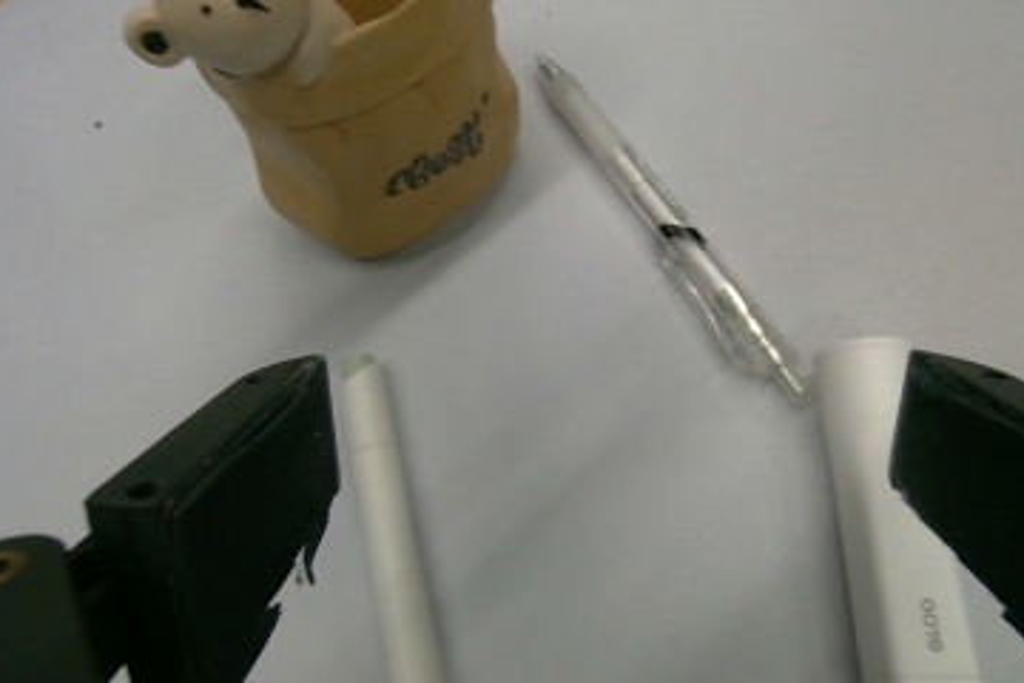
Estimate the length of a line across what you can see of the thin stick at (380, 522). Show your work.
Physical size ≈ 1.4 cm
Endpoints: (361, 526), (414, 516)
Size in pixels = √((414 - 361)² + (526 - 516)²) = 54 px
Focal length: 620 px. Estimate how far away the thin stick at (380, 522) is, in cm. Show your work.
Depth = focal length × physical size / size in pixels = 620 × 1.4 / 54 = 16.1 cm
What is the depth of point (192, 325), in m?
0.198
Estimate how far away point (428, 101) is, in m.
0.156
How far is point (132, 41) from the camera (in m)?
0.116
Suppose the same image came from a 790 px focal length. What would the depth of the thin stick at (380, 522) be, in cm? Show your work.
Depth = focal length × physical size / size in pixels = 790 × 1.4 / 54 = 20.5 cm
